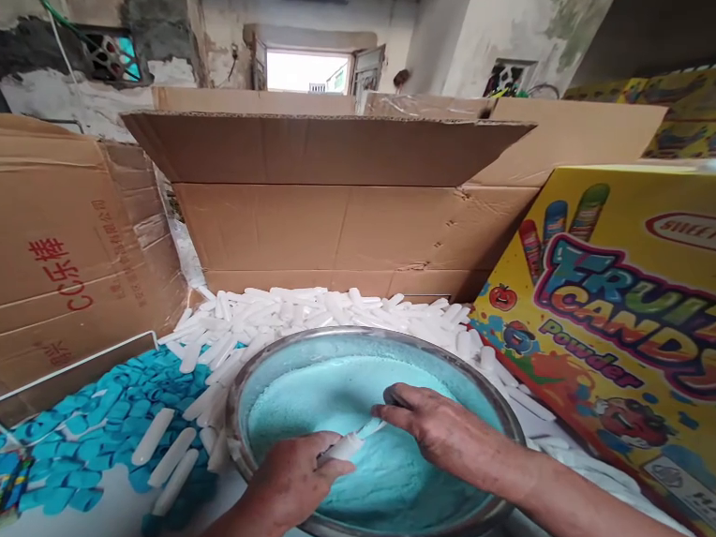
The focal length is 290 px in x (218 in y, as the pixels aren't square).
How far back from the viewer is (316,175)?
461 millimetres

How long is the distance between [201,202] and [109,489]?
541mm

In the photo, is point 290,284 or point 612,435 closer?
point 612,435

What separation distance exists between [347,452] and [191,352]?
35.0 centimetres

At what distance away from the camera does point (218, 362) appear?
47.7 cm

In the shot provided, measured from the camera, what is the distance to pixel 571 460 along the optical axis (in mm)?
430

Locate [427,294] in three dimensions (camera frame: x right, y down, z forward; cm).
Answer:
(16.8, 9.2, 78.3)

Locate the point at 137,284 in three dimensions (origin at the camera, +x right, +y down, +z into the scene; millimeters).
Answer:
(-367, 34, 431)

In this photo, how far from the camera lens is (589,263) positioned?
504 millimetres

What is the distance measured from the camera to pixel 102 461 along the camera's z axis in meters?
0.309

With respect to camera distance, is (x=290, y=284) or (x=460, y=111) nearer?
(x=460, y=111)

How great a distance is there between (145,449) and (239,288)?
411 millimetres

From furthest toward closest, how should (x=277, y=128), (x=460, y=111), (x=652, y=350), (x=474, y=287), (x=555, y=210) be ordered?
(x=474, y=287) → (x=555, y=210) → (x=460, y=111) → (x=652, y=350) → (x=277, y=128)

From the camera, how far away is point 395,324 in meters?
0.647

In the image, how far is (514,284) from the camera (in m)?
0.630

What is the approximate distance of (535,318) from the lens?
580mm

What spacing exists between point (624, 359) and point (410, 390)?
0.337 metres

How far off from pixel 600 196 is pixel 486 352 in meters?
0.404

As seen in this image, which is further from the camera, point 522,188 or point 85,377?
point 522,188

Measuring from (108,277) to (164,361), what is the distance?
0.219 metres

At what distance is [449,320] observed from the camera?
727mm

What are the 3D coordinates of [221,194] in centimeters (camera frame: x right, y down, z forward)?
(-22.3, -15.9, 46.0)

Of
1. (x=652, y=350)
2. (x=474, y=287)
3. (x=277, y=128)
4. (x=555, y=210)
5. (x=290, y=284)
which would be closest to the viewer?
(x=277, y=128)
